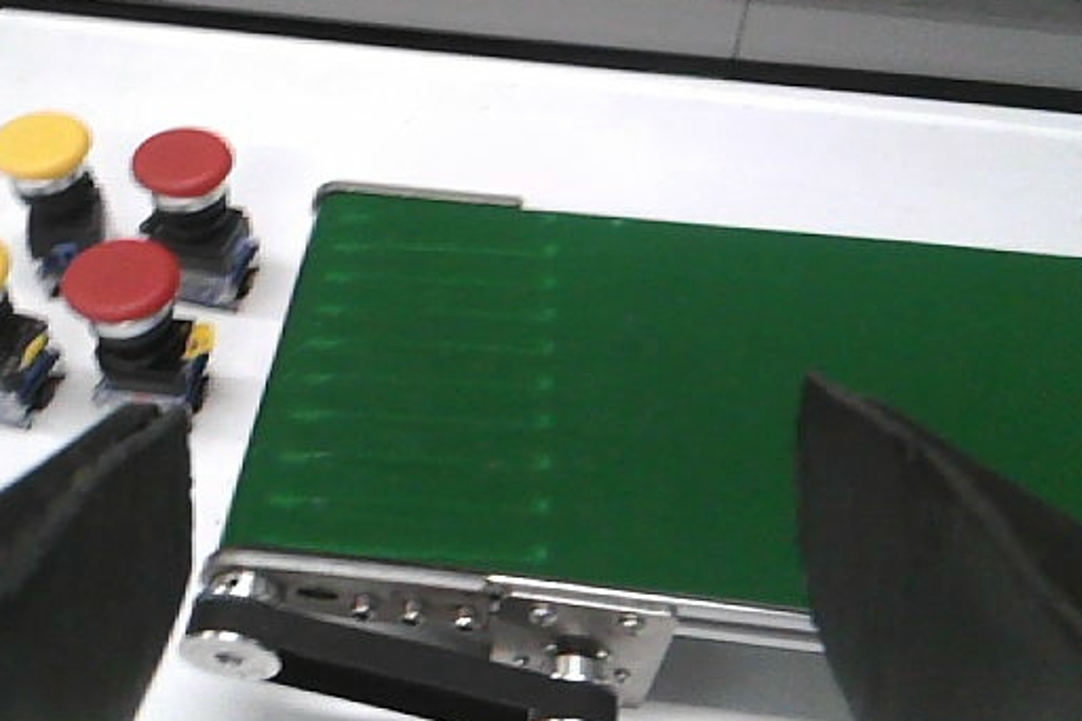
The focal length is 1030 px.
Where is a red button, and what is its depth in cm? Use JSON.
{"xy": [121, 281], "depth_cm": 34.9}
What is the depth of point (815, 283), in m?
0.371
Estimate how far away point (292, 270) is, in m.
0.456
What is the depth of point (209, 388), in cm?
40.9
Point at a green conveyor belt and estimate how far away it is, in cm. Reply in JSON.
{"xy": [511, 388], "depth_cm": 33.4}
